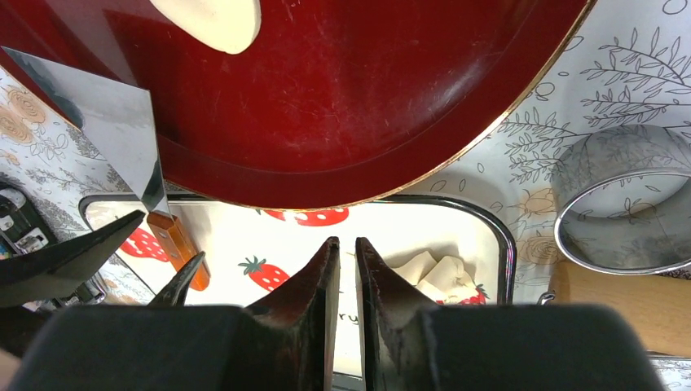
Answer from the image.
The range from the camera to the point at (x=39, y=150) is 11.4 inches.
The range from the camera to the point at (x=267, y=70) is 6.9 inches.
The distance from the camera to the point at (x=22, y=297) is 7.7 inches.
Between the point at (x=259, y=213) and the point at (x=132, y=70), the object deeper in the scene is the point at (x=259, y=213).
The distance from the camera to the point at (x=454, y=77) is 6.0 inches.
The point at (x=22, y=297) lies at a distance from the point at (x=253, y=186) of about 5.6 inches.
The estimated depth of the point at (x=253, y=186) from the camera is 8.7 inches.
